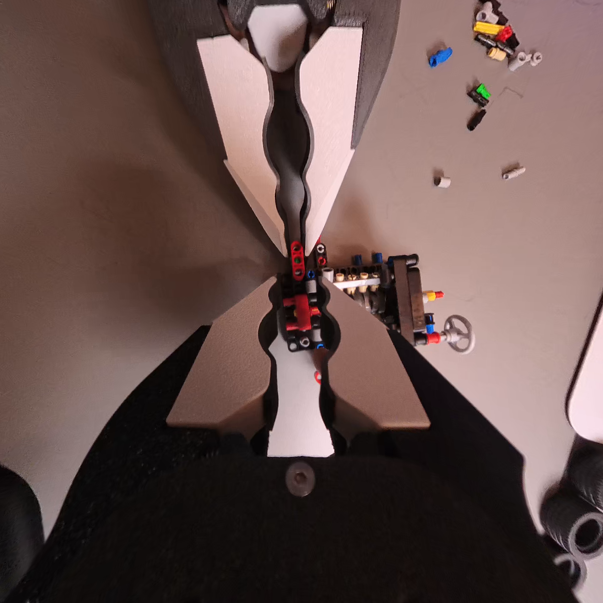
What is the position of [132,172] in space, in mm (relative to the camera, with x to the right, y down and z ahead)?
(-114, -87, 171)

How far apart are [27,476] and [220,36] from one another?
0.918 ft

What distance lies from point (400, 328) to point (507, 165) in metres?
0.17

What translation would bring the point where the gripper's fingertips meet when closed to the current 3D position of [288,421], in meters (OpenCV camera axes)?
(-0.010, 0.106, 0.040)

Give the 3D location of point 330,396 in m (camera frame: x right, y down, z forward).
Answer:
(0.008, 0.027, 0.072)

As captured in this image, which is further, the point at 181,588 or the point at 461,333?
the point at 461,333

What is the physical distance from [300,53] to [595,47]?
28.1 centimetres

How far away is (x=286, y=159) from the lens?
0.18m

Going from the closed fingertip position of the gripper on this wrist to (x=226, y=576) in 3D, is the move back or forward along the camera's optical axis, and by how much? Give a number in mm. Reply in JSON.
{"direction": "back", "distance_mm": 114}

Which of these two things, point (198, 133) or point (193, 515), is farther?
point (198, 133)

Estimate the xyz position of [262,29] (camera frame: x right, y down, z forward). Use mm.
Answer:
(-17, -118, 109)

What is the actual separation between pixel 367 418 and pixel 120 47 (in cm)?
25.9

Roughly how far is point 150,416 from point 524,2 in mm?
361

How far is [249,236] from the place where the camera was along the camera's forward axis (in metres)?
0.18

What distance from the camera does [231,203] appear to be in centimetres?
18.0

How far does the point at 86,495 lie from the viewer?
0.05 meters

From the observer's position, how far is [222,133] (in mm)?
115

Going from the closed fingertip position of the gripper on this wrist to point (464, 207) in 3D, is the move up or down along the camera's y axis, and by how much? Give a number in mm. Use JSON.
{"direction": "up", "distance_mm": 60}

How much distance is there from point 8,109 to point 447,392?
0.933 ft

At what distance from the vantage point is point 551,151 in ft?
0.68

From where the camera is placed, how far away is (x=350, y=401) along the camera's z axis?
0.225ft

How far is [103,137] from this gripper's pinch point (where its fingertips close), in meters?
0.16

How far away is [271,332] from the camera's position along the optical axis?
105 mm

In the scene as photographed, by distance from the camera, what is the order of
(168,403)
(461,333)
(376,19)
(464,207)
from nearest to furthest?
(168,403), (376,19), (461,333), (464,207)

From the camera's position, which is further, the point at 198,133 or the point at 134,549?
the point at 198,133

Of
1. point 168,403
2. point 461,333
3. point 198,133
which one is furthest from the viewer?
point 198,133

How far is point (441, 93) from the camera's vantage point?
0.19 meters
